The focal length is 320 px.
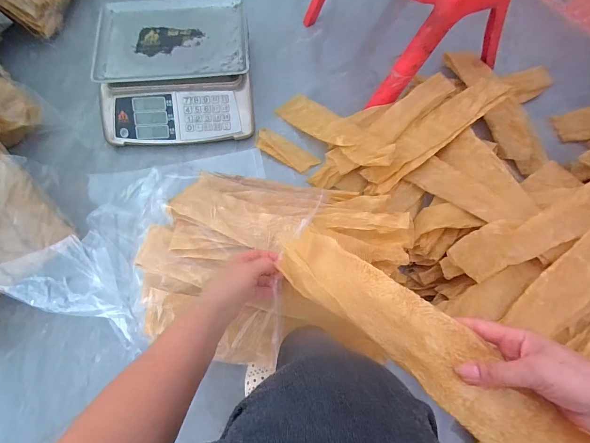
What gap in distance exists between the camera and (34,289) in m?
0.487

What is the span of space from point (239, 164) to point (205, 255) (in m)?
0.299

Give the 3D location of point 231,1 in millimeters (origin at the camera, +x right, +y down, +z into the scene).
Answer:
(-159, -536, 780)

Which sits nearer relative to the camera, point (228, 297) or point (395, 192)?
point (228, 297)

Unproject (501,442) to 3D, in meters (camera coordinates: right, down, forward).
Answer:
(0.179, 0.193, 0.282)

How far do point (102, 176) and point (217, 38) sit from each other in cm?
41.2

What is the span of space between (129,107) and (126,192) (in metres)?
0.190

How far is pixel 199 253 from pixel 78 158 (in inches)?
17.69

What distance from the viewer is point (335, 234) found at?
0.475 m

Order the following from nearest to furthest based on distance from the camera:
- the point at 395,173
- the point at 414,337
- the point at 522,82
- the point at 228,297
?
1. the point at 414,337
2. the point at 228,297
3. the point at 395,173
4. the point at 522,82

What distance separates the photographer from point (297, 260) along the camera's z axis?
0.419 meters

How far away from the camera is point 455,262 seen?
576mm

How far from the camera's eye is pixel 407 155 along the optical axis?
696 millimetres

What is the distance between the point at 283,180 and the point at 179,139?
260 millimetres

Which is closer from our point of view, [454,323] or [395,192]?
[454,323]

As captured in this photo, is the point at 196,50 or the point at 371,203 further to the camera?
the point at 196,50

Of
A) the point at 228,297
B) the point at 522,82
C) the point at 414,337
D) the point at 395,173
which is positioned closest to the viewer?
the point at 414,337

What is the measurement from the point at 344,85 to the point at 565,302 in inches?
25.16

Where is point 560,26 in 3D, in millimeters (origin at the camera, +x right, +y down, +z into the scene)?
(735, -543, 946)

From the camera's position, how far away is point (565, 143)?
0.787 m

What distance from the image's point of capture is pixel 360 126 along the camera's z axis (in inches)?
28.94

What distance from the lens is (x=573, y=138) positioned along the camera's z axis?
813mm

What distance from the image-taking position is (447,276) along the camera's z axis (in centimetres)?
59.8
